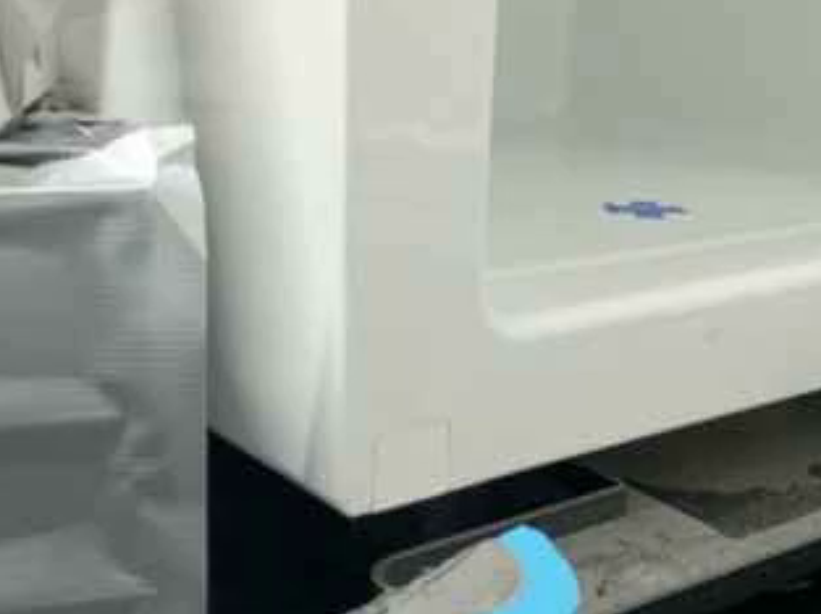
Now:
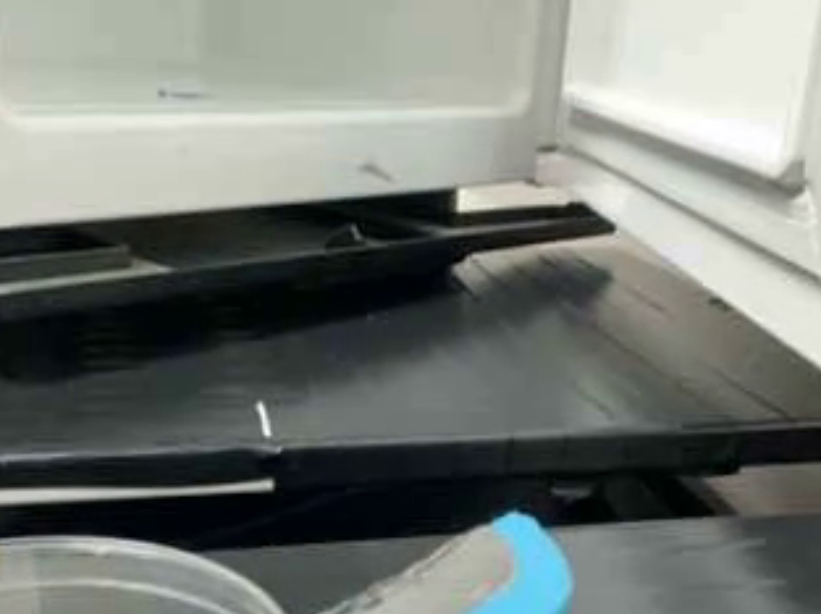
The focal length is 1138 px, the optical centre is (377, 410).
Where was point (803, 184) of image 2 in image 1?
out of view
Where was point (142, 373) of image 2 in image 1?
out of view
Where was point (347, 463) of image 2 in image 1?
out of view
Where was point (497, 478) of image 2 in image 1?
out of view
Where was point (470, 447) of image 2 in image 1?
out of view
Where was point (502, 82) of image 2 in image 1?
out of view
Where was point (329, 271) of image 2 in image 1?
out of view
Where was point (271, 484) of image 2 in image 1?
out of view
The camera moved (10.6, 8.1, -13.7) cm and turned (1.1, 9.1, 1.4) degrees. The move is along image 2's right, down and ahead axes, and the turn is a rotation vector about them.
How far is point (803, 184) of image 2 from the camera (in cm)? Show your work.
Same point in image 1: out of view, so can't triangulate
Depth ≈ 27.2 cm
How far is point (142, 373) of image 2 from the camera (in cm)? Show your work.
Same point in image 1: out of view, so can't triangulate
Depth ≈ 36.8 cm
